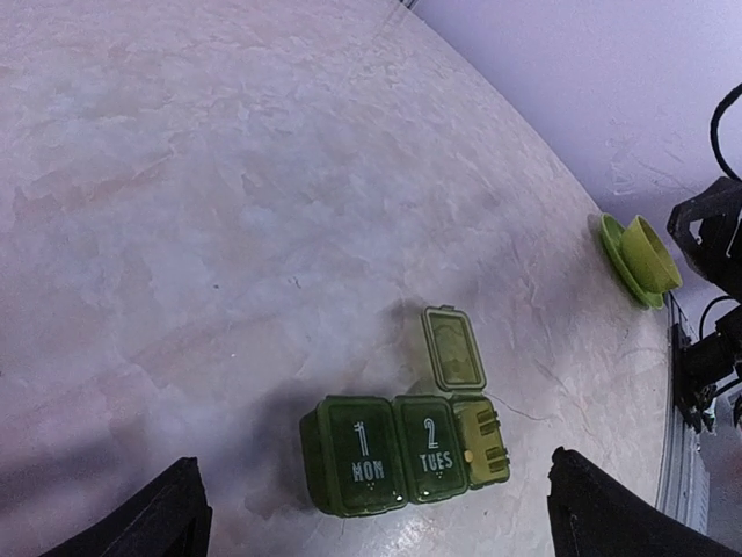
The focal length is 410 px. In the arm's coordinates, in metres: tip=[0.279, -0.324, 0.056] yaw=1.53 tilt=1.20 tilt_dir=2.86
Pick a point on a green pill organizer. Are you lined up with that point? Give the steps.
Green pill organizer: pixel (377, 455)
Where the gripper would land if lowered vertically: (330, 494)
Offset right in the image ≈ 0.015 m
Offset up in the image ≈ 0.014 m
Image right, in the arm's axes = (cos(yaw), sin(yaw)) = (cos(1.53), sin(1.53)) = (0.041, 0.999)
Image up, in the arm's axes = (-sin(yaw), cos(yaw)) = (-0.999, 0.041)
Move = offset right * image right + offset up * image up = 0.015 * (0.041, 0.999) + 0.014 * (-0.999, 0.041) = (-0.013, 0.016) m
New position = tip + move = (0.279, -0.324) + (-0.013, 0.016) = (0.266, -0.308) m
Distance to move = sqrt((-0.013)^2 + 0.016^2) = 0.021 m
Lined up (within 0.02 m)? 0.021 >= 0.02, so no
